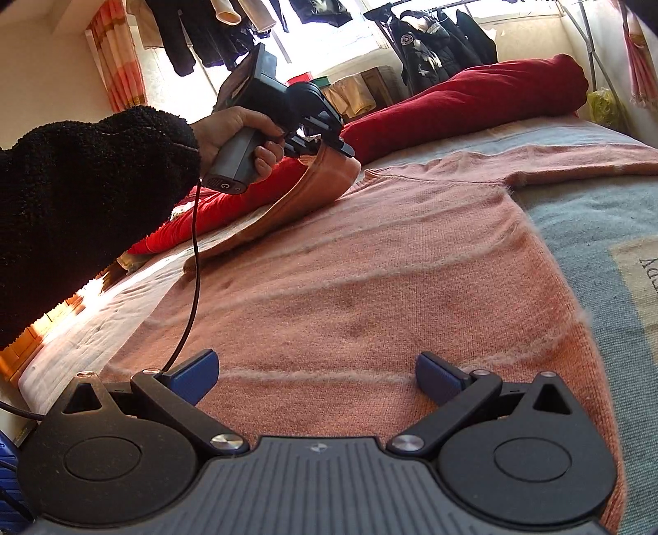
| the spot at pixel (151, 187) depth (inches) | 8.0 |
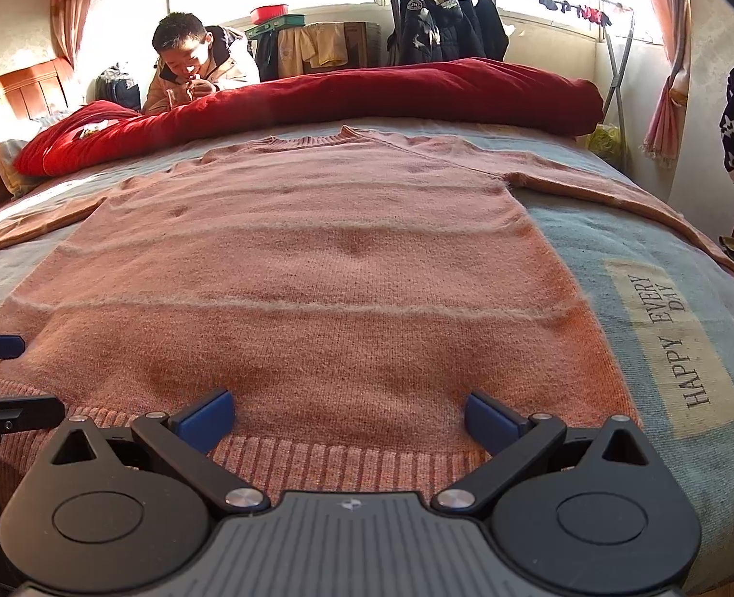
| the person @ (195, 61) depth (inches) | 34.3 |
